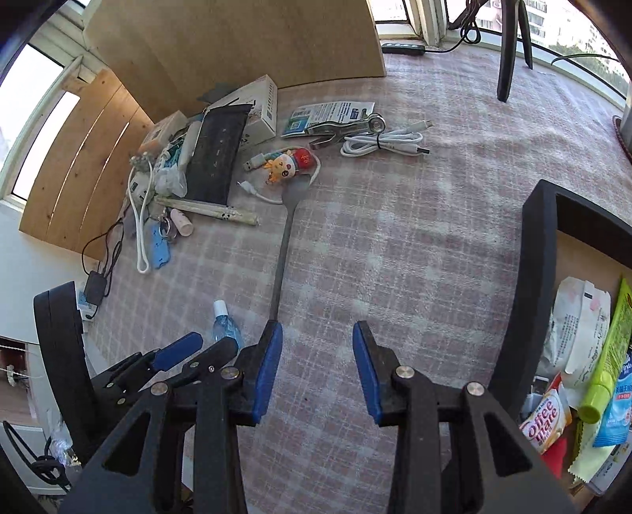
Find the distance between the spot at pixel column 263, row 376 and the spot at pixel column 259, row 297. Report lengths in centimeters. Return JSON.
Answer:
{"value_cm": 14.9}
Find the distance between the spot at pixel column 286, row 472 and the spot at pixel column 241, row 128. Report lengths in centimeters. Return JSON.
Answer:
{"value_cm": 36.9}
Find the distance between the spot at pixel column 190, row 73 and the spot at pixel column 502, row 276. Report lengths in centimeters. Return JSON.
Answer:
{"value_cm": 49.6}
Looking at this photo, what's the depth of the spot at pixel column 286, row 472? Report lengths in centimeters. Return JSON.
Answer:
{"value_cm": 17.0}
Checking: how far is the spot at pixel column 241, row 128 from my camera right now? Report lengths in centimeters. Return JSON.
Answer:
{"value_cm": 24.2}
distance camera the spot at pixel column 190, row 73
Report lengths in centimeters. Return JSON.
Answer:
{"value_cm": 27.0}
